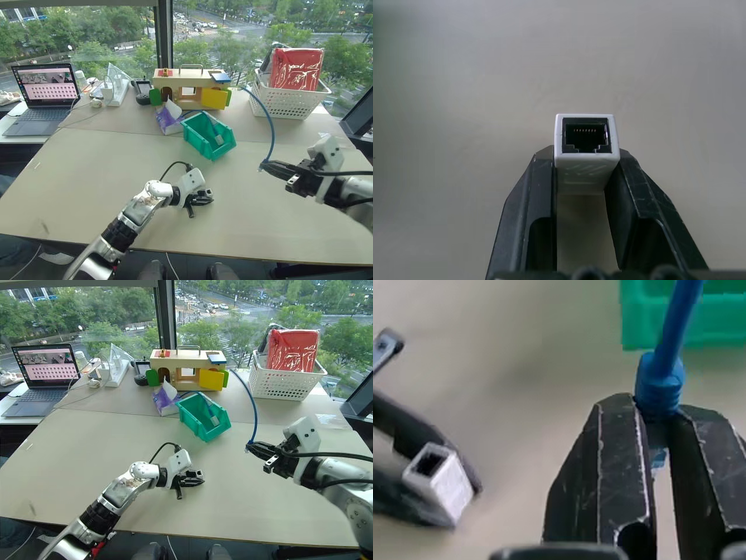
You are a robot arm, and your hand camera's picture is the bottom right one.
Along the viewing direction, how far away is pixel (643, 479)?
1) 7.1 cm
2) 3.9 cm
3) 23.3 cm
4) 12.8 cm
1

I'd like to know the distance between pixel (643, 479) and pixel (533, 361).
1) 54.8 cm
2) 25.3 cm
2

Compare the depth of pixel (478, 494) and pixel (533, 361). Which is farther?
1) pixel (533, 361)
2) pixel (478, 494)
1

What is the depth value of pixel (607, 525)?
1) 6.5 cm
2) 11.9 cm
1

Under 10 cm from the camera, pixel (387, 354)?
1) No
2) Yes
1

Estimate the true distance between pixel (387, 354) and pixel (438, 328).
1) 19.1 cm
2) 78.4 cm
3) 38.7 cm
4) 9.4 cm
4

Report the depth value at pixel (438, 328).
1) 35.0 cm
2) 16.4 cm
3) 7.7 cm
1

How far away does pixel (638, 531) sit from the point where this was shot?
1) 10.7 cm
2) 6.5 cm
3) 17.4 cm
2

